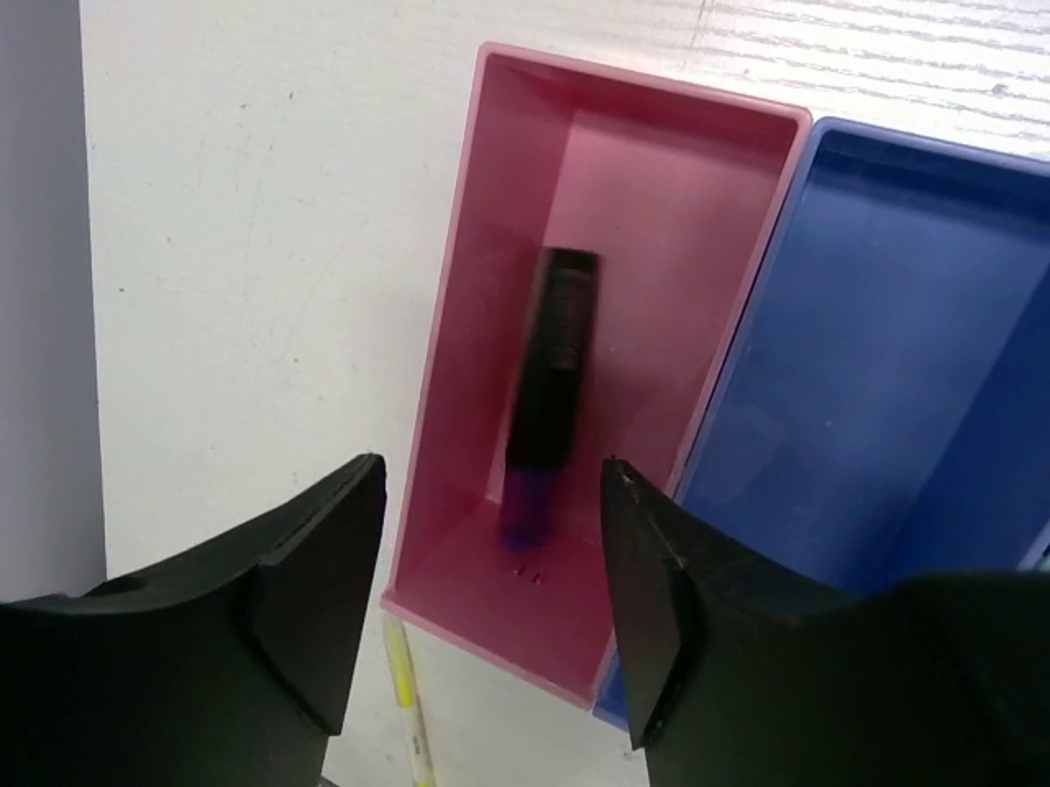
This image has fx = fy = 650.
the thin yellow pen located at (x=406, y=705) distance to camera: 32.6 centimetres
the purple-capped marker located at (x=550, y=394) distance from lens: 22.4 centimetres
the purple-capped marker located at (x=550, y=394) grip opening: 2.2 centimetres
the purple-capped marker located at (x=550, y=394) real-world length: 11.0 centimetres
